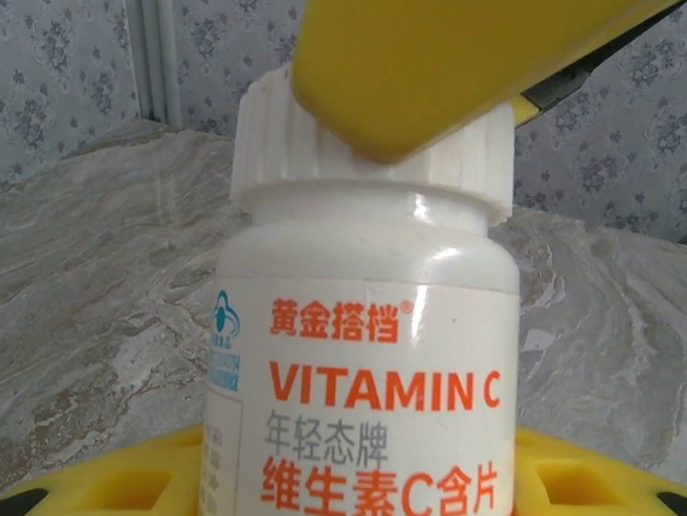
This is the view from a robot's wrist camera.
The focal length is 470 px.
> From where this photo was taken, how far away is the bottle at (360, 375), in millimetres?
Around 49mm
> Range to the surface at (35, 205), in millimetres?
Around 428mm
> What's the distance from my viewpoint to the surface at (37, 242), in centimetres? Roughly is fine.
Around 39cm
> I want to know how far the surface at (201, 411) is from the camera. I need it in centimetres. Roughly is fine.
Around 28cm
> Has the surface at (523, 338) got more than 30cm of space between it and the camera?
Yes
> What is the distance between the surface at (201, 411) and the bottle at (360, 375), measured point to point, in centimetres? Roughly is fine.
Around 26cm
